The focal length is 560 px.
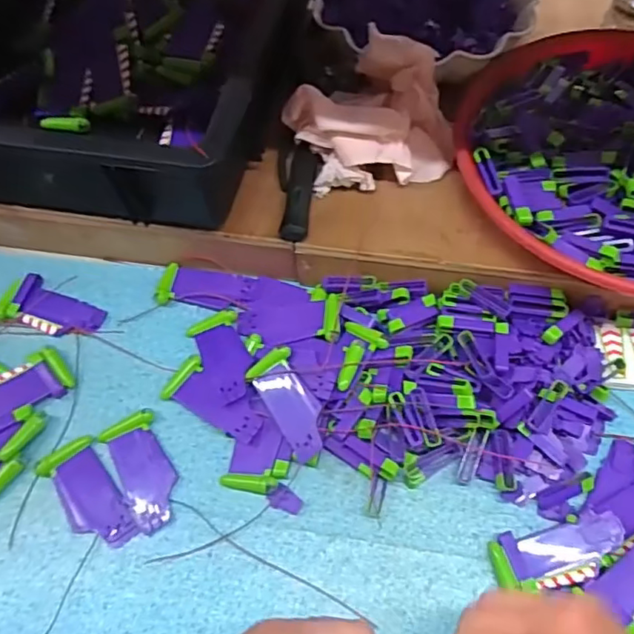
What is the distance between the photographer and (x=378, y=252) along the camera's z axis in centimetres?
45.9

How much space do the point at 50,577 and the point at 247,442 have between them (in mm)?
162

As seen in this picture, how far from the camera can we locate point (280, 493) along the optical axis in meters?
0.420

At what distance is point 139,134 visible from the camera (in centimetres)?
52.0

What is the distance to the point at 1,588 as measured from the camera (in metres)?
0.407

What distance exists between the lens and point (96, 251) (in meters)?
0.522

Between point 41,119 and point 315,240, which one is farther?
point 41,119

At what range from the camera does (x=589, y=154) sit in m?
0.466

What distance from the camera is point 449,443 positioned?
42.2 cm

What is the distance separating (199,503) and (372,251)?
0.778ft

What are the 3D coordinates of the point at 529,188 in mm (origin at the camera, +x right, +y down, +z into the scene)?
(175, -105, 448)

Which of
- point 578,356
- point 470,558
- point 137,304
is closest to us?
point 470,558

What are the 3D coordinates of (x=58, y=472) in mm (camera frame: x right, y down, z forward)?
(-195, 119, 441)

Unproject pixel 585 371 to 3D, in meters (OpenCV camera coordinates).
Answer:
(0.216, 0.044, 0.431)

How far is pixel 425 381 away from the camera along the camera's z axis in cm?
44.3

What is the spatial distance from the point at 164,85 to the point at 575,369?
1.440 ft

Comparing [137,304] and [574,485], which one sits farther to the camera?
[137,304]

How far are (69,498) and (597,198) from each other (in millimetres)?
473

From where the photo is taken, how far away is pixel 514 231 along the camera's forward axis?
0.423m

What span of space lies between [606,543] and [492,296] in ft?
0.662

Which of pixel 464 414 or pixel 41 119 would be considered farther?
pixel 41 119

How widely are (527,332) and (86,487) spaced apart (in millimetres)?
364

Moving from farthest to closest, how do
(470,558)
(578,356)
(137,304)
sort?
(137,304) → (578,356) → (470,558)
